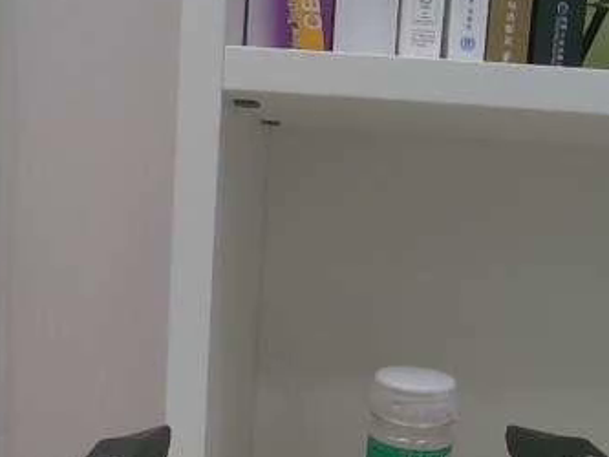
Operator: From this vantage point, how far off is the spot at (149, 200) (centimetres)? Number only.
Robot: 55.0
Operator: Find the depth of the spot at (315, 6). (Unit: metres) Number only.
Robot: 0.352
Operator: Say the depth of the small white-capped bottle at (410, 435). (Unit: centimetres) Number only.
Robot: 32.3
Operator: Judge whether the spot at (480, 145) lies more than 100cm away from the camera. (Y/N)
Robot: N.
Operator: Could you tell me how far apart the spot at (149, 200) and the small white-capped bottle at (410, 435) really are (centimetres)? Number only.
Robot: 30.4
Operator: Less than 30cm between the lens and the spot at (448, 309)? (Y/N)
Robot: N.
